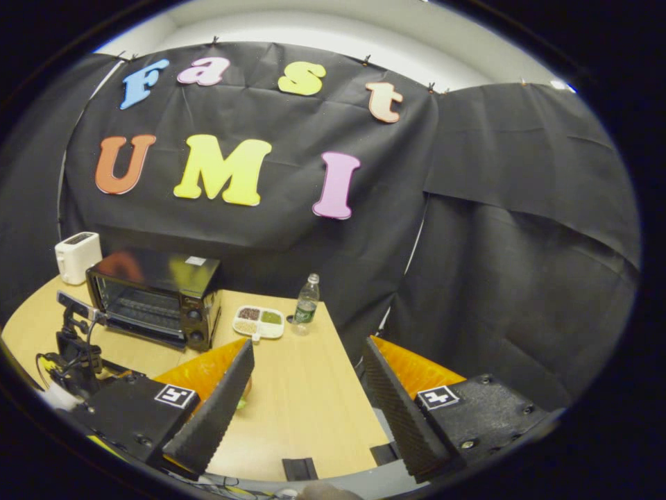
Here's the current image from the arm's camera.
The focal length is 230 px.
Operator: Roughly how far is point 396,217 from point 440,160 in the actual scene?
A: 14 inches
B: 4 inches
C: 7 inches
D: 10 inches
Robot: A: 14 inches
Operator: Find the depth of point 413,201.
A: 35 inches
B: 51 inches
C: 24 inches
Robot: A: 35 inches
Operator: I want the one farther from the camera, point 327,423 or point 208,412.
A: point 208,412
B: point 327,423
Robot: B: point 327,423
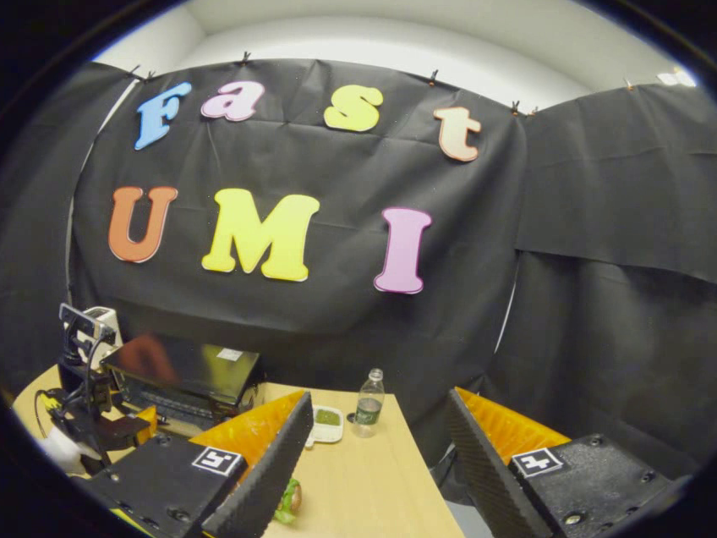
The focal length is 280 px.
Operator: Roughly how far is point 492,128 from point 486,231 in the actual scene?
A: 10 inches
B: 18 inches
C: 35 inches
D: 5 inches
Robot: B: 18 inches
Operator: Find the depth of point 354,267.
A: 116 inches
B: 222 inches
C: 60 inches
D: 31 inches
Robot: D: 31 inches
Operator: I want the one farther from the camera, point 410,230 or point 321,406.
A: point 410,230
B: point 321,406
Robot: A: point 410,230
